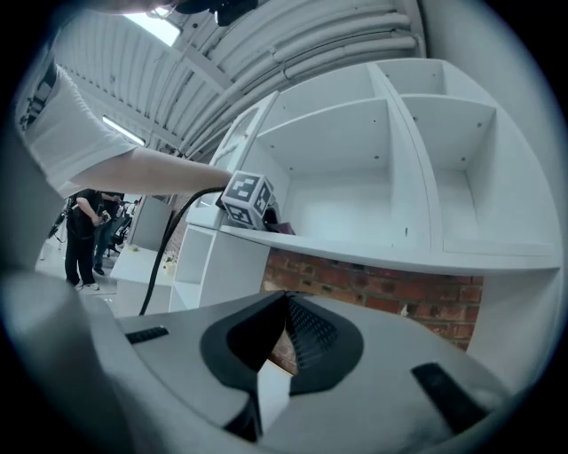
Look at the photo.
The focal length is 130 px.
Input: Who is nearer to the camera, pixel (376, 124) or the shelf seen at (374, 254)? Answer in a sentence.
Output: Between the shelf seen at (374, 254) and pixel (376, 124), the nearer to the camera turns out to be the shelf seen at (374, 254).
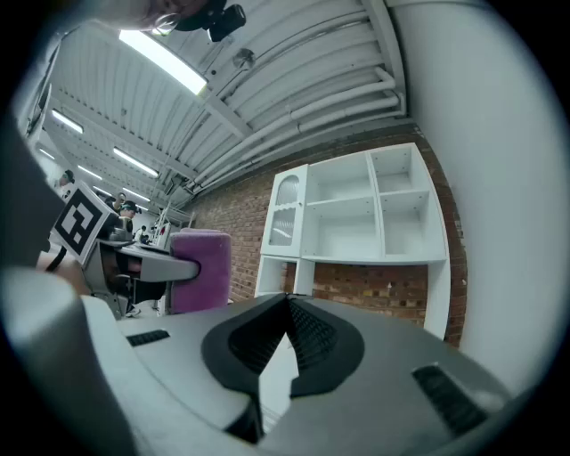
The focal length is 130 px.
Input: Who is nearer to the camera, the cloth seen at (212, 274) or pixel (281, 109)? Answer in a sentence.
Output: Between pixel (281, 109) and the cloth seen at (212, 274), the nearer to the camera turns out to be the cloth seen at (212, 274).
